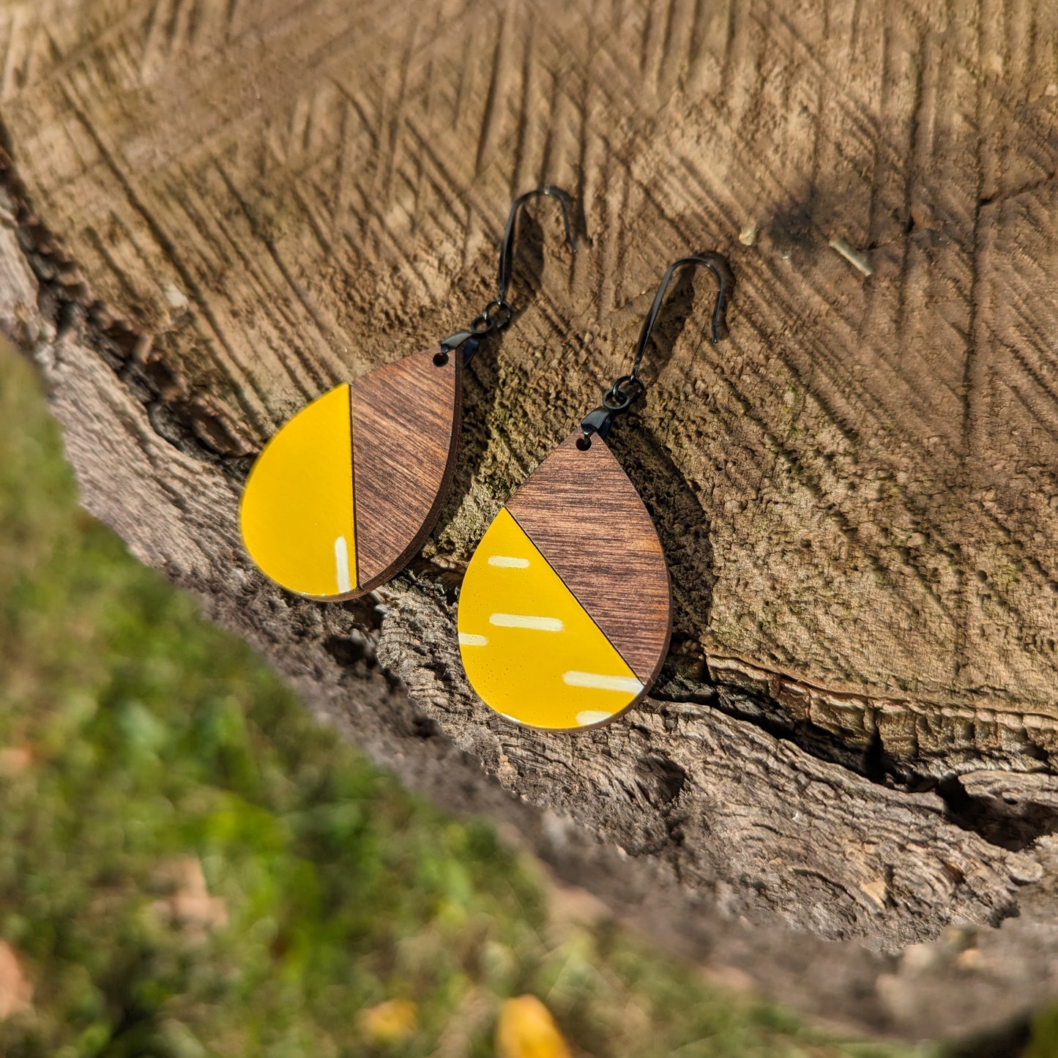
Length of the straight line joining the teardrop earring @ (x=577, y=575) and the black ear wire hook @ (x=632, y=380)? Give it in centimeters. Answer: That's roughly 2.5cm.
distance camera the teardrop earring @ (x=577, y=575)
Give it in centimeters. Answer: The teardrop earring @ (x=577, y=575) sits about 16.8cm away.
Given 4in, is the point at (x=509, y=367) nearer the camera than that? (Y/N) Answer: N
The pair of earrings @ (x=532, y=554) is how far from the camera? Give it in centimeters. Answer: I'd estimate 16.7cm.
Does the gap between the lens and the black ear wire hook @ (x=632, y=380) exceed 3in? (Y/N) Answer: Y
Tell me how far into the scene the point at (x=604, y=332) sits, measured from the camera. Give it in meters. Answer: About 0.164m from the camera.
